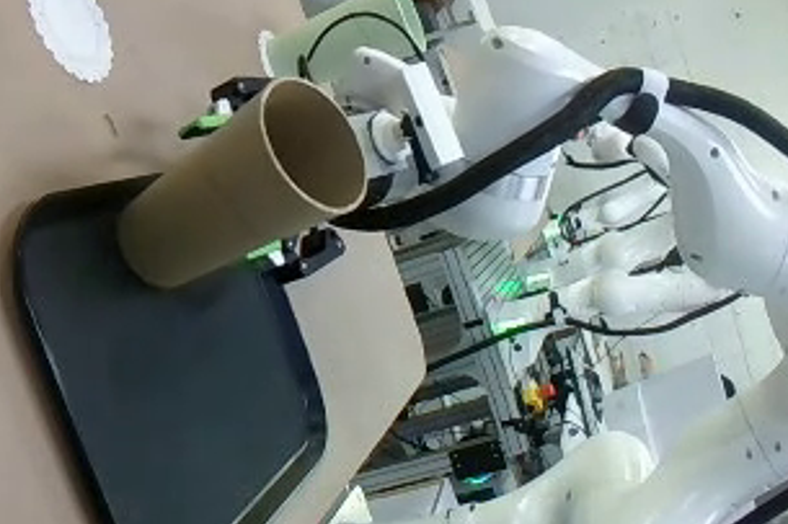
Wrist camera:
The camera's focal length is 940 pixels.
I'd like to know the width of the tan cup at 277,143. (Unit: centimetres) 8.0 centimetres.
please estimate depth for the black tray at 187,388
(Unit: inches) 25.2 inches.
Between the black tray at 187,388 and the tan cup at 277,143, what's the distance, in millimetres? 179 millimetres.
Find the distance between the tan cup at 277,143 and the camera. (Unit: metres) 0.597 metres.
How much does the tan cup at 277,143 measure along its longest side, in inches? 6.6 inches.
